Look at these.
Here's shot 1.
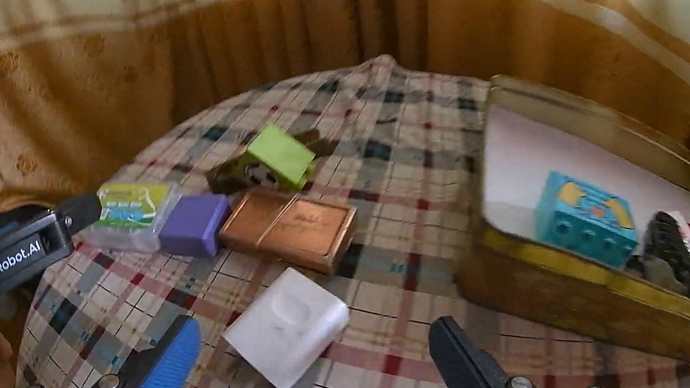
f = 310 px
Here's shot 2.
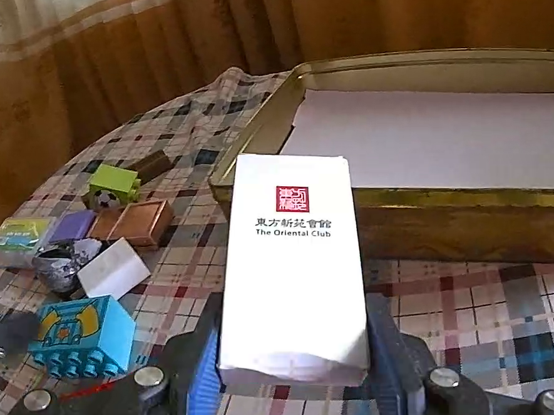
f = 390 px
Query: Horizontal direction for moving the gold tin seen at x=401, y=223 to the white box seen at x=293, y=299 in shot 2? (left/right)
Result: Left.
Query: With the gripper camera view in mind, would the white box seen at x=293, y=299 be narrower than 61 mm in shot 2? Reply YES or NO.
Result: YES.
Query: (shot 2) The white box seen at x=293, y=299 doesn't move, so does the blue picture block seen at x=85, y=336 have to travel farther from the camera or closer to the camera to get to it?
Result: Closer.
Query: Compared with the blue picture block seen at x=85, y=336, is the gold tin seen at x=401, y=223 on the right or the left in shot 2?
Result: Right.
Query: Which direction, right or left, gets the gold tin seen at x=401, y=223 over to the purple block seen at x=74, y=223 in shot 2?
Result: Left.
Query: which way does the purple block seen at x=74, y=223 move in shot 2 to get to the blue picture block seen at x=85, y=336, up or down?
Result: Down.
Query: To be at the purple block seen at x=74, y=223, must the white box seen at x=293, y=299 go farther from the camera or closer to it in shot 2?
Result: Farther.
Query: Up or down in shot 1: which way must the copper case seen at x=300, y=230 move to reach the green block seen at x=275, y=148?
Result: Up.
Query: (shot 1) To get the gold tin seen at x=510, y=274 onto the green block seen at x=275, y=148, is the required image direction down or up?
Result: Up.
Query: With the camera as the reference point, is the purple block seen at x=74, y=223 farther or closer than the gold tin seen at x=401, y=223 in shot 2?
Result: Farther.
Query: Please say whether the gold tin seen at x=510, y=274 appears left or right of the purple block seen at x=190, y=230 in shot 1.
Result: Right.
